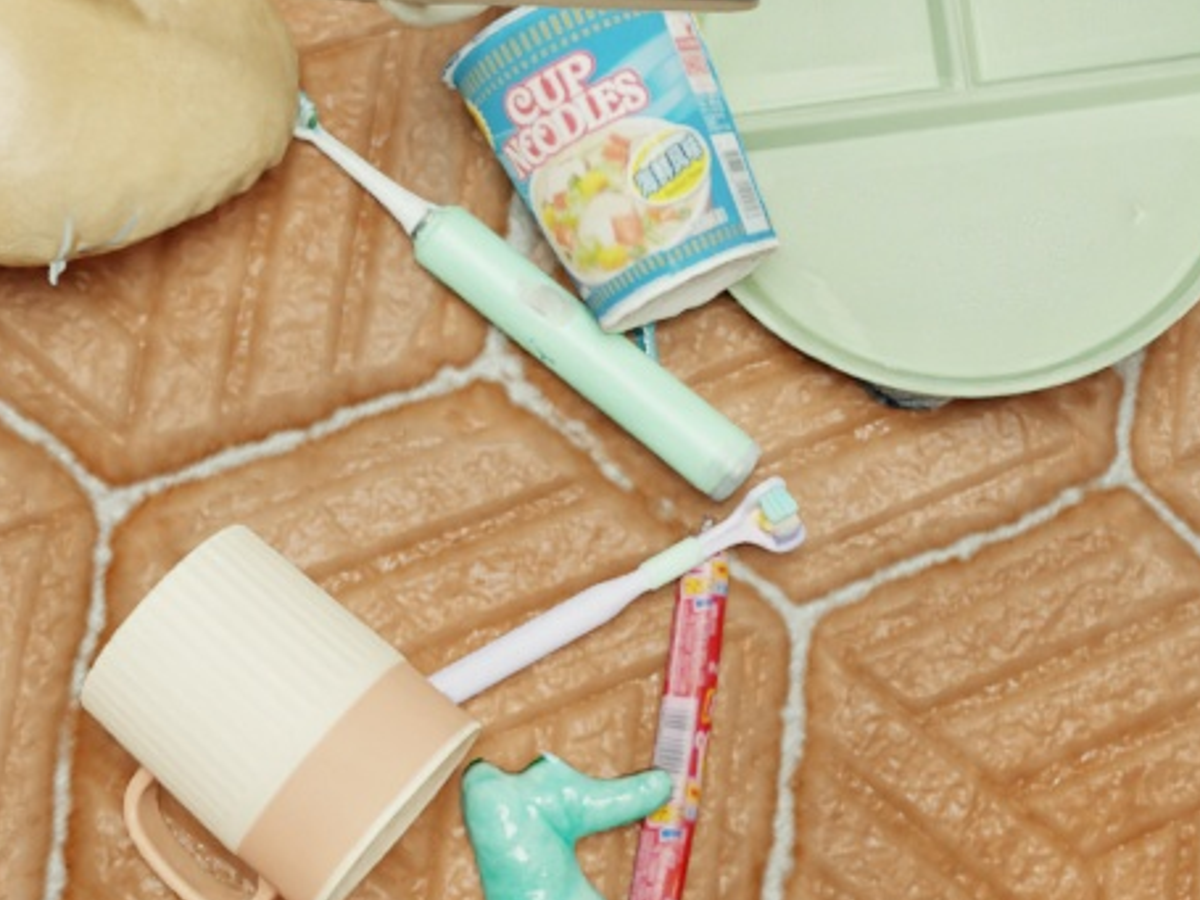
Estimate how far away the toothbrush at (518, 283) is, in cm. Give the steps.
Opposite edges: (298, 118), (746, 482)
True size across the view: about 20.9 cm
Apparent size = sqrt((746 - 298)^2 + (482 - 118)^2) = 577 px
Focal length: about 2420 px
Distance = focal length * true size / apparent size = 2420 * 20.9 / 577 = 87.7 cm
